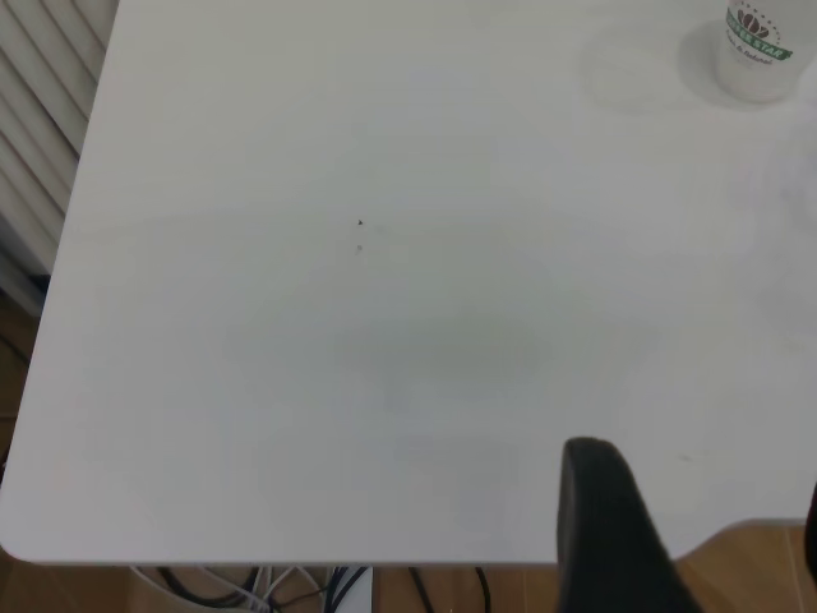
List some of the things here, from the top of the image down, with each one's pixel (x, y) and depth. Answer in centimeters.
white paper cup: [765, 46], 52.9 cm
white radiator: [52, 51], 73.9 cm

